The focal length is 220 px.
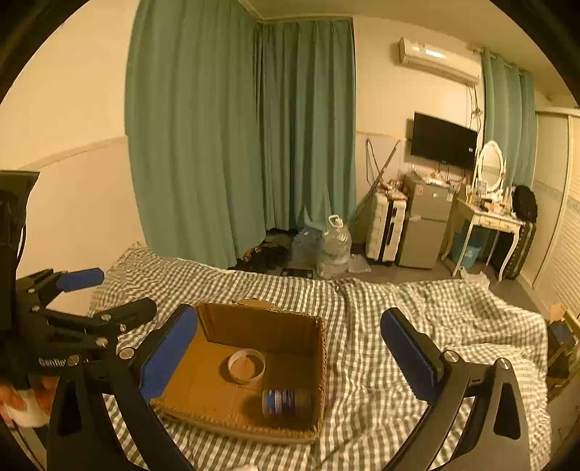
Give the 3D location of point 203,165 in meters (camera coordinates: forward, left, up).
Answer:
(1.312, 0.557, 0.500)

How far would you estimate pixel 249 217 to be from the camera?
2060mm

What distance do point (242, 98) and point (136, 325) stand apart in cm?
196.7

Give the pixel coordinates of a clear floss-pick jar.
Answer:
(286, 402)

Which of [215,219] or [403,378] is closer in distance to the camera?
[403,378]

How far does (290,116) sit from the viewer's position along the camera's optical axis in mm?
2011

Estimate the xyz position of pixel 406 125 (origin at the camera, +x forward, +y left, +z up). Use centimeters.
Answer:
(172.5, -111.9, 112.7)

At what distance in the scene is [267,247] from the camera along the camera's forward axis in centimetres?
214.4

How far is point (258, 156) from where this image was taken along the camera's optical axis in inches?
84.16

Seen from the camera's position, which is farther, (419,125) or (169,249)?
(419,125)

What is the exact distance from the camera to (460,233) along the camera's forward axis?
70.80 inches

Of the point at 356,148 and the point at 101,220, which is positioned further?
the point at 356,148

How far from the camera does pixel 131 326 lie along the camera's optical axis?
11.2 cm

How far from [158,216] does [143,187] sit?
193mm

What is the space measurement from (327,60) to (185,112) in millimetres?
1556

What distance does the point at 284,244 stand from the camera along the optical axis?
2237mm

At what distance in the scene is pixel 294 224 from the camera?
2512mm

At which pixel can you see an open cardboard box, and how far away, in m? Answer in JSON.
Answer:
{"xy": [321, 362], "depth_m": 0.326}

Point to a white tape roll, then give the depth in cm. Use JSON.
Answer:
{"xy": [246, 366], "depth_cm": 45.2}

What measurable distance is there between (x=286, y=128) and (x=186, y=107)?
4.135 ft
